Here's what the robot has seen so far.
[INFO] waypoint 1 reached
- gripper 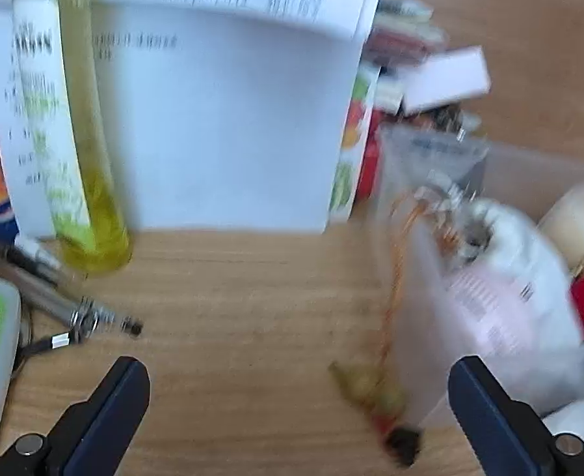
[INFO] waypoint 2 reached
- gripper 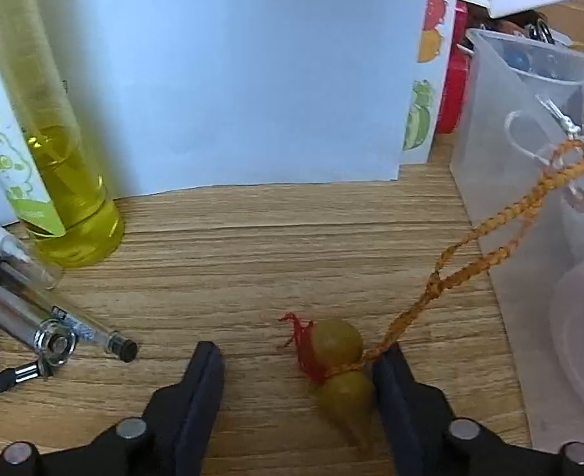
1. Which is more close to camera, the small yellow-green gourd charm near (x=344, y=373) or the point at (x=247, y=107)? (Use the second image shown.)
the small yellow-green gourd charm near (x=344, y=373)
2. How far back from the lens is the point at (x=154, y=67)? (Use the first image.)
189 mm
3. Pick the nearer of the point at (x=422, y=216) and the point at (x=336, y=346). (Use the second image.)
the point at (x=336, y=346)
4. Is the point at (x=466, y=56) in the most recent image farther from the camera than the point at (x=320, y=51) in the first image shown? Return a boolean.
false
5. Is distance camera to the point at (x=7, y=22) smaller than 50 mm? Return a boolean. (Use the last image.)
false
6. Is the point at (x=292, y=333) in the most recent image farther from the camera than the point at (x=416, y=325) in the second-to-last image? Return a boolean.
false
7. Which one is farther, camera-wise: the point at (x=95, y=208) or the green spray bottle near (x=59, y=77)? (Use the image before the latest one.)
the point at (x=95, y=208)
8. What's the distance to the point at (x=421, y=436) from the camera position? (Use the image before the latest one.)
166 mm
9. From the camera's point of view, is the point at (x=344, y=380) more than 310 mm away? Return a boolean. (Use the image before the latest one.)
false
